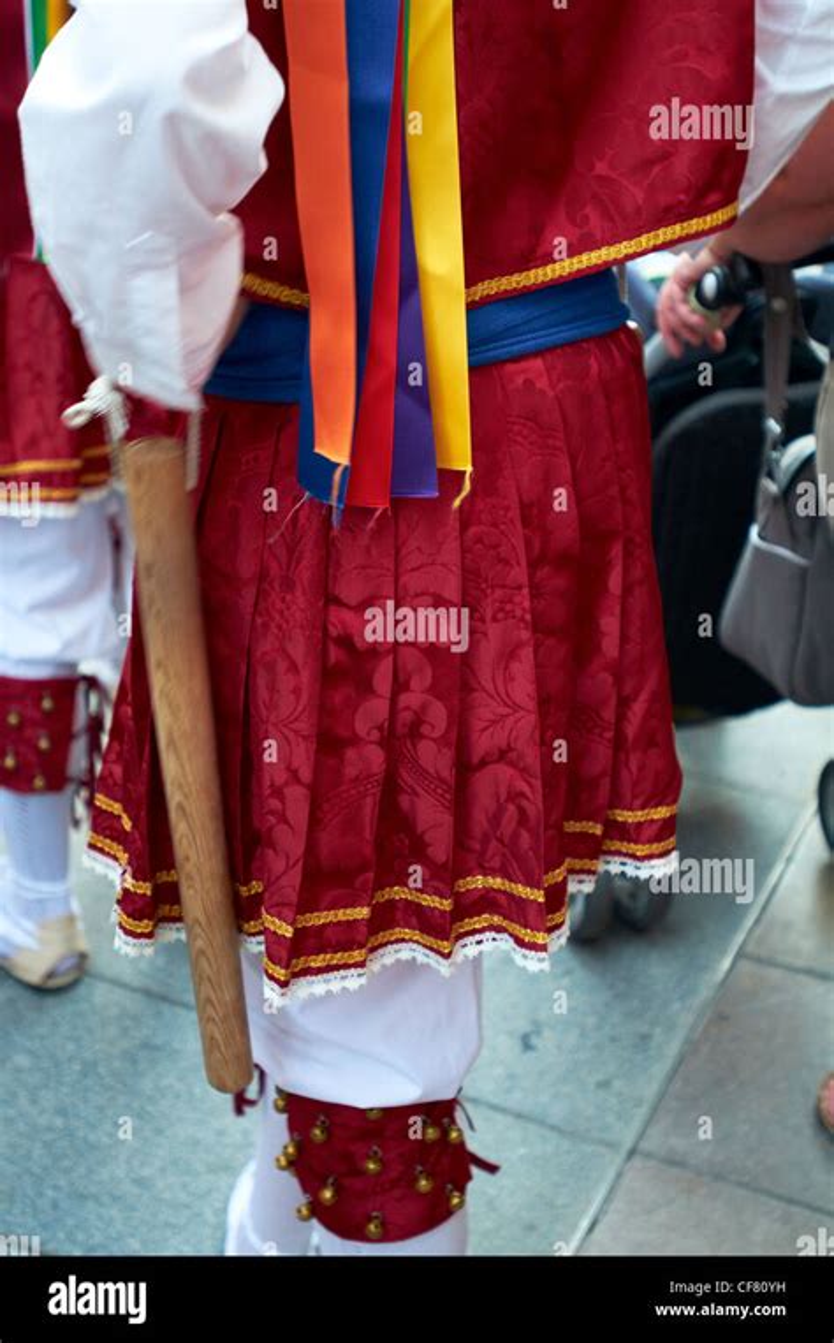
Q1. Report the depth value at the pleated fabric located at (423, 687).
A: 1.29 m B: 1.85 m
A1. B

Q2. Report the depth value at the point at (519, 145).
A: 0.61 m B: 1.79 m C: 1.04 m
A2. B

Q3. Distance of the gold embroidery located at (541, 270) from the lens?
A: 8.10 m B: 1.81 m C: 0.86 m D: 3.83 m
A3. B

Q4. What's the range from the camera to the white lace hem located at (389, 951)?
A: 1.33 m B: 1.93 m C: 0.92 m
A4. B

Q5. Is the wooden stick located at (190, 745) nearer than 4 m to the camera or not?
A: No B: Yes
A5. B

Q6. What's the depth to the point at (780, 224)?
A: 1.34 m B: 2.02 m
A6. B

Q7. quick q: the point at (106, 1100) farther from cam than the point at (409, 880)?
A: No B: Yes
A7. B

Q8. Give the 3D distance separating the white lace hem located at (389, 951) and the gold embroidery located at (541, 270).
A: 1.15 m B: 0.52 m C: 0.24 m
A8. B

